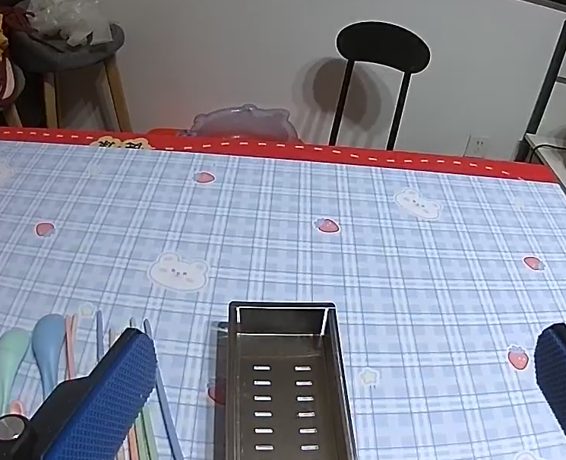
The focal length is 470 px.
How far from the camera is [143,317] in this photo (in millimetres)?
453

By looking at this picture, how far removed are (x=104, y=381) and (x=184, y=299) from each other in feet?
1.286

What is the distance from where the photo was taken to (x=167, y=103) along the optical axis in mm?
1430

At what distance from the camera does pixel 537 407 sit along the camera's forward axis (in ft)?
1.265

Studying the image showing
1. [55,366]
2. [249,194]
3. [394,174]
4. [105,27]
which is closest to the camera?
[55,366]

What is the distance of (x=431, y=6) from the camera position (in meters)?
1.200

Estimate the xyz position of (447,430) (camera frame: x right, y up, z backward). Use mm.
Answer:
(142, -183, -374)

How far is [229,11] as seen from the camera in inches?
48.80

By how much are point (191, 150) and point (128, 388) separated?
0.605m

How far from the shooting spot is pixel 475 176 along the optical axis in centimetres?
67.5

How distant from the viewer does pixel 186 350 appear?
43.0 cm

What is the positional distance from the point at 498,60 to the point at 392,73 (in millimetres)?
353

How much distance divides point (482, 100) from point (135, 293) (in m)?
1.318

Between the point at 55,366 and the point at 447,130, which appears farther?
the point at 447,130

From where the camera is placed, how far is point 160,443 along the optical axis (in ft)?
1.169

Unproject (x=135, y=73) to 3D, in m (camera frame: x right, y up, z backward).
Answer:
(-0.472, 0.477, -1.358)

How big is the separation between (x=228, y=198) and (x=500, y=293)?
35.6 centimetres

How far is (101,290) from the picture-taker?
473 mm

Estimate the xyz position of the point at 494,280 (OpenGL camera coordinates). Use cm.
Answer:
(25.0, -6.3, -51.5)

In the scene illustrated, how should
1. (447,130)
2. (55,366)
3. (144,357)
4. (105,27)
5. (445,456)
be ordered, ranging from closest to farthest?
(144,357) → (445,456) → (55,366) → (105,27) → (447,130)

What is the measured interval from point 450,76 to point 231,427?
131.8 cm

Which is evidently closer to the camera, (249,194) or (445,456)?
(445,456)
